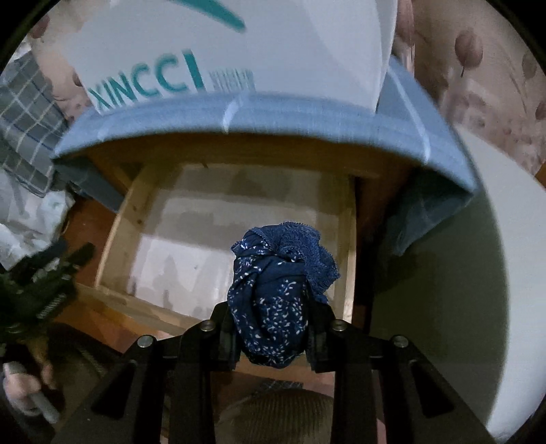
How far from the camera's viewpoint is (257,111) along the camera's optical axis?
0.383 feet

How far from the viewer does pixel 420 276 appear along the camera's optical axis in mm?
242

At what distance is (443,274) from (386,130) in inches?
7.83

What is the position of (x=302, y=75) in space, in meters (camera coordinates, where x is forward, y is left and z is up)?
(0.107, -0.019, 0.100)

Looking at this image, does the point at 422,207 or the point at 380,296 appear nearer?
the point at 422,207

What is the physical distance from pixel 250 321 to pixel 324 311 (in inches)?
1.36

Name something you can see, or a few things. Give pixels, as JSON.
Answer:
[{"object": "white wall", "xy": [460, 273]}]

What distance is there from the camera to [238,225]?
34.0 centimetres

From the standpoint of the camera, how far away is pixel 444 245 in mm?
199

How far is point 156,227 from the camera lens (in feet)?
1.150

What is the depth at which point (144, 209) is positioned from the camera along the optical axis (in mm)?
355

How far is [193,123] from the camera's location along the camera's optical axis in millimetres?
119

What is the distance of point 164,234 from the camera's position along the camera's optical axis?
343 mm

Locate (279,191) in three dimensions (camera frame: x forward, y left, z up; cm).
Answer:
(36.3, -1.3, 7.0)

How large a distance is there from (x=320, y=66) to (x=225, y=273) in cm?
28.7

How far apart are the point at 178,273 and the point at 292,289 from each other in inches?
10.93

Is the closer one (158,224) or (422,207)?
(422,207)

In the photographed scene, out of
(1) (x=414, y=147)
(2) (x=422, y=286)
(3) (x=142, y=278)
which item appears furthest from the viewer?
(3) (x=142, y=278)
